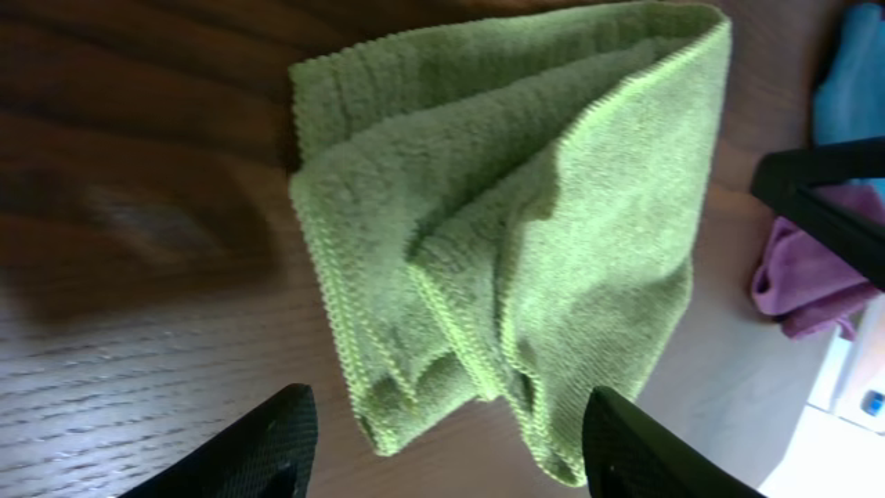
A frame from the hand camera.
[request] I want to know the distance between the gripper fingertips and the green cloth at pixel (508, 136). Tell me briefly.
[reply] The green cloth is 7cm away.
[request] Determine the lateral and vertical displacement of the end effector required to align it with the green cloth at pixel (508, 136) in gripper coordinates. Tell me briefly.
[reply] It's 2cm right and 5cm up.
